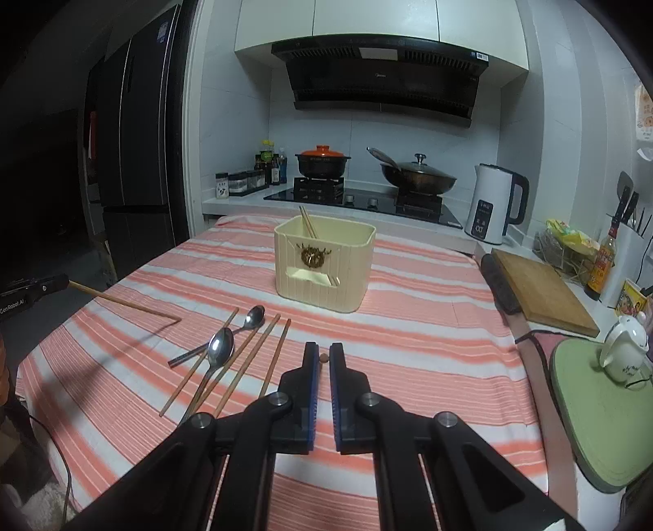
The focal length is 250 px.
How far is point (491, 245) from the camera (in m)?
0.640
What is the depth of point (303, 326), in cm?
39.2
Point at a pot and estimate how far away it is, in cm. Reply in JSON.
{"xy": [323, 161], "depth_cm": 94.3}
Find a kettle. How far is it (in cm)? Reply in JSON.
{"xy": [494, 204], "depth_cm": 59.7}
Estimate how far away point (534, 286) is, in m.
0.385
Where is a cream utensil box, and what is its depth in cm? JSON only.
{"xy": [325, 266], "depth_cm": 39.8}
